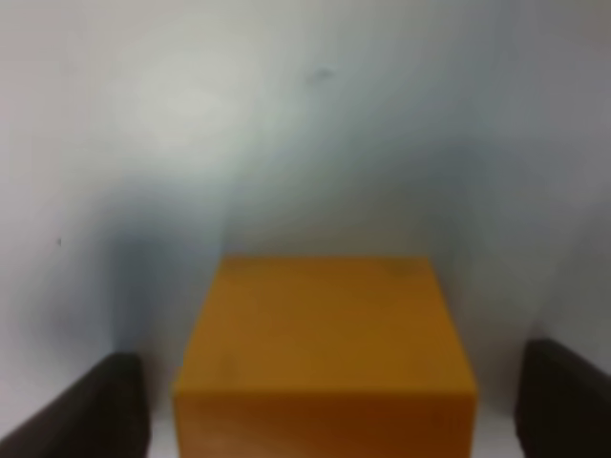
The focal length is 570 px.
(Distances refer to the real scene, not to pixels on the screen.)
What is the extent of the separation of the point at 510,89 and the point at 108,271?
0.081 metres

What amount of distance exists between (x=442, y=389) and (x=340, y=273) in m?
0.033

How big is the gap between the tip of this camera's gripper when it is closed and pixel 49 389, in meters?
0.059

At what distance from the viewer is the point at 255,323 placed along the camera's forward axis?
3.60 inches

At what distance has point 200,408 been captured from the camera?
0.259 feet

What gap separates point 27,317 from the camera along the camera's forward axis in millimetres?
118

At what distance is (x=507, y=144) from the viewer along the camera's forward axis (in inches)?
3.95

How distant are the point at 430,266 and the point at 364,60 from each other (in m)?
0.039

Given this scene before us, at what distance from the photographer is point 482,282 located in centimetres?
11.0

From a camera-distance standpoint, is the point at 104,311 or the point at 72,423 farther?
the point at 104,311

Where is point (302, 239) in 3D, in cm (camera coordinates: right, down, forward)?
(0.0, 0.1, 10.9)

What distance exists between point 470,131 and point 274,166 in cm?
3.5

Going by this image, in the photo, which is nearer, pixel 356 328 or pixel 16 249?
pixel 356 328

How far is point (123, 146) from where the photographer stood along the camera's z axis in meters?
0.104

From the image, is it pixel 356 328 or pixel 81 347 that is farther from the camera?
pixel 81 347

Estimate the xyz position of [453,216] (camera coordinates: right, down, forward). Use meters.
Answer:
(0.028, -0.003, 0.106)

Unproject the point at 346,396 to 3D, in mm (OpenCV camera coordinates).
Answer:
(6, 22, 78)

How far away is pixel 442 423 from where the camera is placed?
3.10 inches

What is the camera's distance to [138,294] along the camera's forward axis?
115 millimetres

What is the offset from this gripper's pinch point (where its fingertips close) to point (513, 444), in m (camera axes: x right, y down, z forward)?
(0.039, 0.014, 0.003)

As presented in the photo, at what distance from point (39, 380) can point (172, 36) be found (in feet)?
0.254

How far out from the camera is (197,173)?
105 mm

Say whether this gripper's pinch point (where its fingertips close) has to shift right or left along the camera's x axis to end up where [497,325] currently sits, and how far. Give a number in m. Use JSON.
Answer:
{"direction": "right", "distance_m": 0.033}
